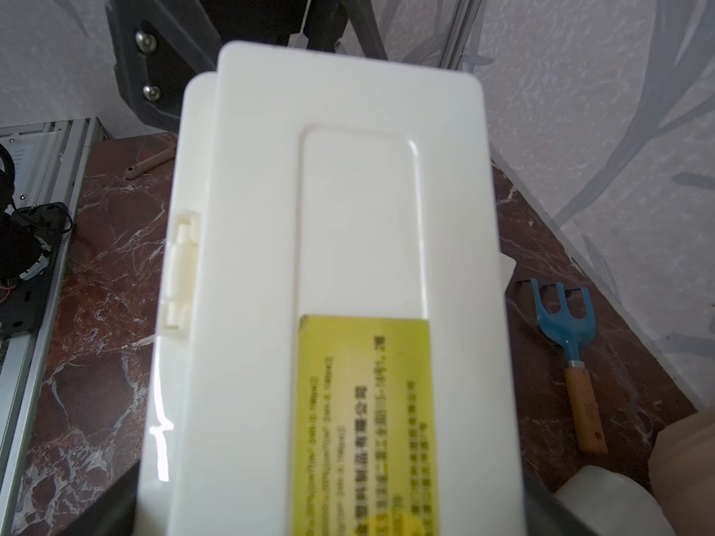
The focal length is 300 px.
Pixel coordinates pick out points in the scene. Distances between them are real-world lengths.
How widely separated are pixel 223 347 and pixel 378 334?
3.2cm

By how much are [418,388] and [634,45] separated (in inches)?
21.61

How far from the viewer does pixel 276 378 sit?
59mm

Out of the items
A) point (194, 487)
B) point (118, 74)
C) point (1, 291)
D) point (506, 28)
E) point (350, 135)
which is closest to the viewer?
point (194, 487)

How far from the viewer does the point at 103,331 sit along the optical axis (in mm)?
332

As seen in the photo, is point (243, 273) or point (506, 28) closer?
point (243, 273)

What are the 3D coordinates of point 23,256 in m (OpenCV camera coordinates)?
(-0.419, -0.014, 0.329)

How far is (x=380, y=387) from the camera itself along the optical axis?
0.209ft

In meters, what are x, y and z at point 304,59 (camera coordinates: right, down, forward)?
(-0.014, -0.050, 0.076)

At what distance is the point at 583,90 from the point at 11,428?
0.808m

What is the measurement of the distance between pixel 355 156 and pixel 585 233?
1.818 ft

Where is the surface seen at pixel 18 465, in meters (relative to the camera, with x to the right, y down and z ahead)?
(-0.333, 0.181, 0.256)

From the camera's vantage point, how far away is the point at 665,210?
0.417m

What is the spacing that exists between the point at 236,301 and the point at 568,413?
423 mm

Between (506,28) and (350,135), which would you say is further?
(506,28)

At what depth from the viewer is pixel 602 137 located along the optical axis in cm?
46.3

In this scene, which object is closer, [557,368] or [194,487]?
[194,487]

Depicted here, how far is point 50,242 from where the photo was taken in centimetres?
37.1

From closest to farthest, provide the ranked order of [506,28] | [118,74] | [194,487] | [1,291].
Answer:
1. [194,487]
2. [118,74]
3. [1,291]
4. [506,28]

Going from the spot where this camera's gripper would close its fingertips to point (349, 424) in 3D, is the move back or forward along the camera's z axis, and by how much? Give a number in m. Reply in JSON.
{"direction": "back", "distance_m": 0.034}

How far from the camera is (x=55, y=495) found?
0.822 feet

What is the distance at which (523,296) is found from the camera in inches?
17.25

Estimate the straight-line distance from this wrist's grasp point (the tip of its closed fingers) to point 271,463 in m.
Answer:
0.043

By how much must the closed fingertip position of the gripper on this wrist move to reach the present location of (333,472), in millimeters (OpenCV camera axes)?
(6, -14, -36)

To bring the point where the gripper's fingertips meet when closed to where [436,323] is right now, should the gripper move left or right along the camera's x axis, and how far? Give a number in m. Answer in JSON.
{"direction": "right", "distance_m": 0.028}

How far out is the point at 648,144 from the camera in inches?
16.51
